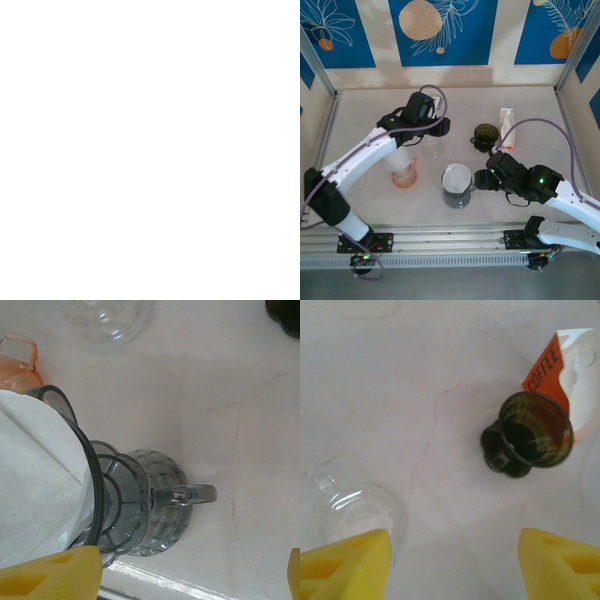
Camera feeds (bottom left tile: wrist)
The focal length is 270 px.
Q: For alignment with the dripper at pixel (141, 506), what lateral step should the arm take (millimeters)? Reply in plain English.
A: Lining my fingers up with the dripper at pixel (141, 506) takes a sideways move of 39 millimeters to the left.
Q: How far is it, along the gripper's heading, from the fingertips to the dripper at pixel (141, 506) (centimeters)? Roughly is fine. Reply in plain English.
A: Along the tool axis, the dripper at pixel (141, 506) sits beyond the tool tip by 9 centimeters.
